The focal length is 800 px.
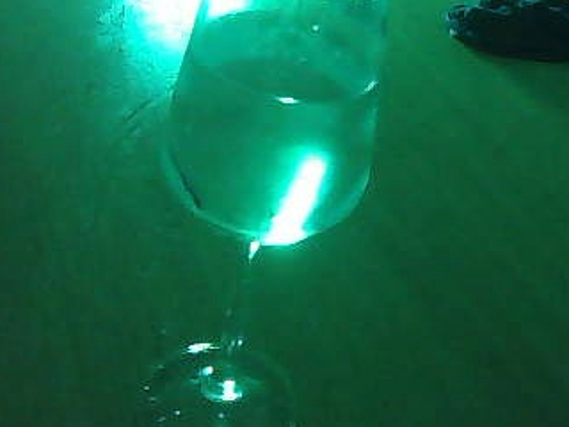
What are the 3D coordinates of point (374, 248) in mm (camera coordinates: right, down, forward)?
(56, 22, 503)

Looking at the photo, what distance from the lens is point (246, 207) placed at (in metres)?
0.278

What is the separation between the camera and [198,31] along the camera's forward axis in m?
0.271

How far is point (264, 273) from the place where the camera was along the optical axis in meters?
0.468

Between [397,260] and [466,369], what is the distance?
3.49 inches

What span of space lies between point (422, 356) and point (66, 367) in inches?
7.11

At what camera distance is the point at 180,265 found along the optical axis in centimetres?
46.2

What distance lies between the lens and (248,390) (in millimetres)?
398

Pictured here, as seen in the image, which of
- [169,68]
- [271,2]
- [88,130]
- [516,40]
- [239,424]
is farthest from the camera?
[516,40]

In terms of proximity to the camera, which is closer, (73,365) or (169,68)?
(73,365)

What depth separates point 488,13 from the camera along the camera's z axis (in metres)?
0.789

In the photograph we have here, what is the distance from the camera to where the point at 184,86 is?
0.929 feet

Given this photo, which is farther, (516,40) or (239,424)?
(516,40)

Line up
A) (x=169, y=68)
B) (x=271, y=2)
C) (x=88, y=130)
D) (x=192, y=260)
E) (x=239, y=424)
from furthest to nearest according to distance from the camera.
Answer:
(x=169, y=68)
(x=88, y=130)
(x=192, y=260)
(x=239, y=424)
(x=271, y=2)

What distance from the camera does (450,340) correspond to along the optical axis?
45.0cm

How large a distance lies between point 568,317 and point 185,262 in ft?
0.760

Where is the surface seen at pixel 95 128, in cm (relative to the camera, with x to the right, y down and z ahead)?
(-12.5, -5.7, 55.2)

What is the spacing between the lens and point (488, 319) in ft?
1.537

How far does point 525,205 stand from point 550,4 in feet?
1.259

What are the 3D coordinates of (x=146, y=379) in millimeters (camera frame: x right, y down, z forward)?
(-65, 79, 395)

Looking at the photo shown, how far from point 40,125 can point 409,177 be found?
252 mm

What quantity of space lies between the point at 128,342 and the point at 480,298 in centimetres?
20.7

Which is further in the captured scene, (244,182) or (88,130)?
(88,130)
